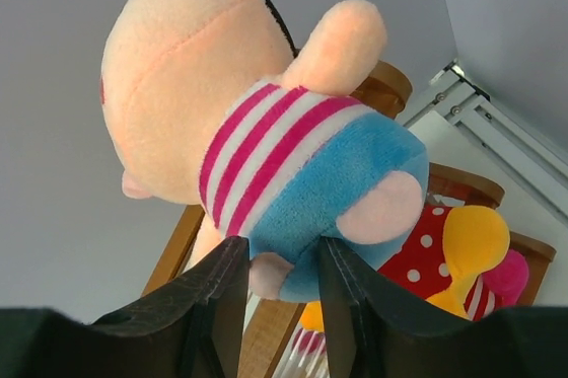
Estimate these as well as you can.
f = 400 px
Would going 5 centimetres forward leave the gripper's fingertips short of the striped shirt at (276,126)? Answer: Nope
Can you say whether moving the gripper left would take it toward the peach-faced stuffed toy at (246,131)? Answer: Yep
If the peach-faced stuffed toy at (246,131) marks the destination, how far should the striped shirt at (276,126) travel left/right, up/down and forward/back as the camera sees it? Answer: 1.1 centimetres to the left, then 0.1 centimetres down, then 0.5 centimetres forward
